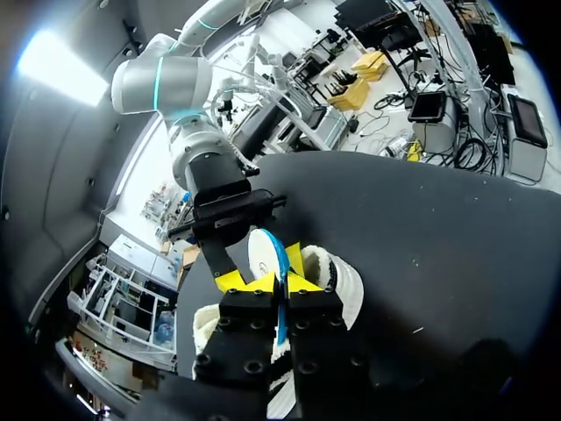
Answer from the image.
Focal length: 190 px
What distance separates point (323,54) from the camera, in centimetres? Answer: It's about 420.7 cm away.
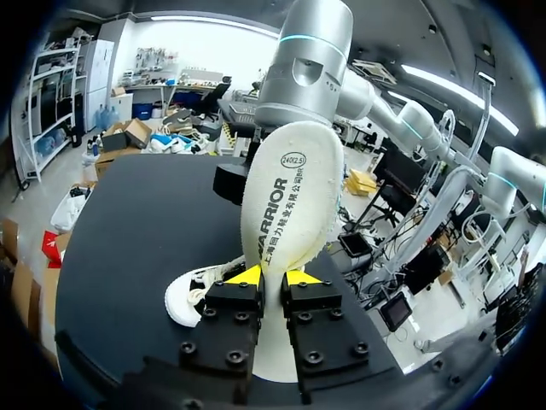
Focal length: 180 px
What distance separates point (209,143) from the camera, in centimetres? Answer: It's about 132.8 cm away.
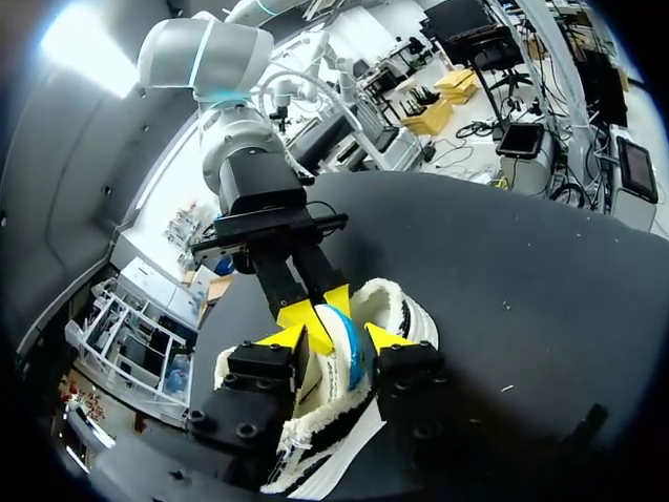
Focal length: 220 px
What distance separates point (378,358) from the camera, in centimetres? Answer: It's about 8.0 cm away.
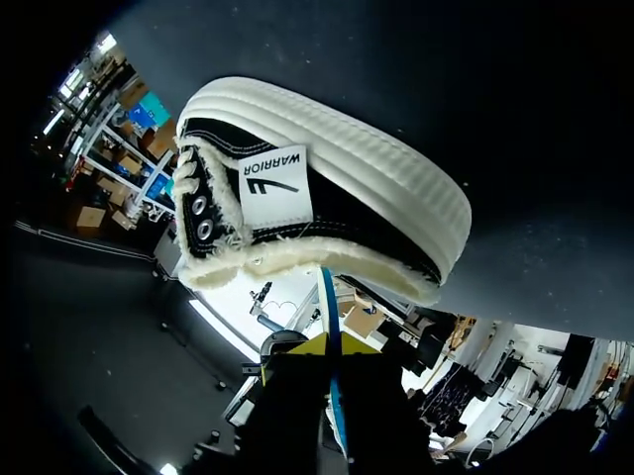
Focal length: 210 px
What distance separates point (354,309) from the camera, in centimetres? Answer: It's about 174.3 cm away.
